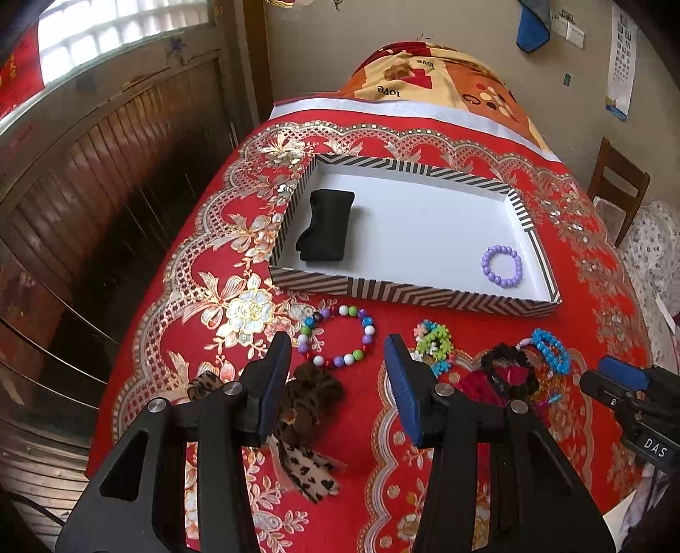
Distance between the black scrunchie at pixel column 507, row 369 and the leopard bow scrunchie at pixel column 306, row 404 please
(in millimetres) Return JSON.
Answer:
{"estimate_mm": 188}
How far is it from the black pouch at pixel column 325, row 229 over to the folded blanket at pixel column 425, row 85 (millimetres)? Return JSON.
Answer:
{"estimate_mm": 491}
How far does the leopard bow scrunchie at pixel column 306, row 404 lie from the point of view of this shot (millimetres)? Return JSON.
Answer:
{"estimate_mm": 180}
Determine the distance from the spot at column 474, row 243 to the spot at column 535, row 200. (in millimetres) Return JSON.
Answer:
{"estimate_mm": 245}
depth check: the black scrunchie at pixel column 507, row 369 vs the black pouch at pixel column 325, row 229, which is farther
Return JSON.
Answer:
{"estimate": "black pouch"}
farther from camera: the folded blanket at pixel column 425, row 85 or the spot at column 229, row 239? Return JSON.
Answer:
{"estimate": "folded blanket at pixel column 425, row 85"}
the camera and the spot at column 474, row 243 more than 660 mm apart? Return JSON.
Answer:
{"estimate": false}
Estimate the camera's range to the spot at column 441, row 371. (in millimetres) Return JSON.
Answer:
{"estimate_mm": 217}
